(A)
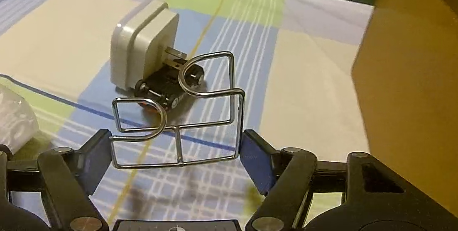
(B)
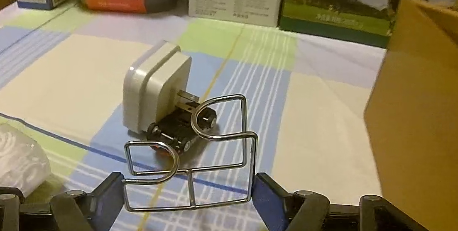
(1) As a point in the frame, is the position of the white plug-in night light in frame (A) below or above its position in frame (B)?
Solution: above
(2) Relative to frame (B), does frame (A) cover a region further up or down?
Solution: down
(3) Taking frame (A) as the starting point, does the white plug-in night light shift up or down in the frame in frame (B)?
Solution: down
